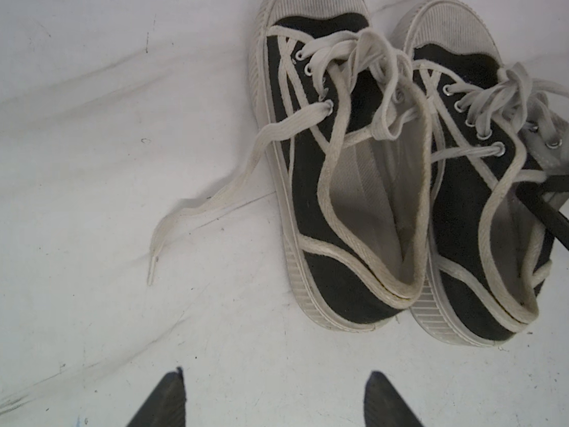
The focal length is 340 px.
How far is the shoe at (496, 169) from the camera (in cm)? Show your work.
True size ≈ 22.6 cm
Opposite edges: (488, 32), (508, 338)
Size in pixels = sqrt((508 - 488)^2 + (338 - 32)^2) = 307 px
Distance from the camera = focal length * true size / size in pixels = 340 * 22.6 / 307 = 25.0 cm
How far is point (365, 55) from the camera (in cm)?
20.8
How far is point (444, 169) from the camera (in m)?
0.238
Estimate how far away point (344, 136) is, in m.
0.208
